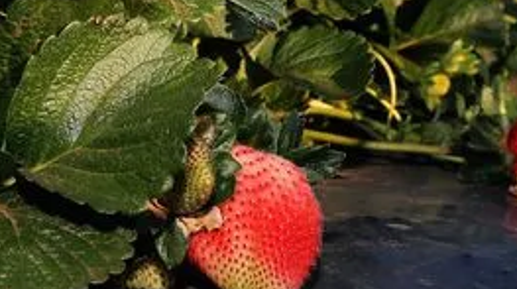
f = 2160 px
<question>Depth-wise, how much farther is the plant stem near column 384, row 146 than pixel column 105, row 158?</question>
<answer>11 inches</answer>
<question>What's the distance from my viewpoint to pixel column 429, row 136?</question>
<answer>28 inches</answer>
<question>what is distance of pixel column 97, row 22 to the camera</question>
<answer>17 inches</answer>
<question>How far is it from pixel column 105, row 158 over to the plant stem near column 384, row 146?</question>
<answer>12 inches</answer>
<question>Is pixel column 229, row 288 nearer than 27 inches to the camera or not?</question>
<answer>Yes</answer>
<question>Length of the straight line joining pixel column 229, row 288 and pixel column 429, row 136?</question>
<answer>11 inches</answer>
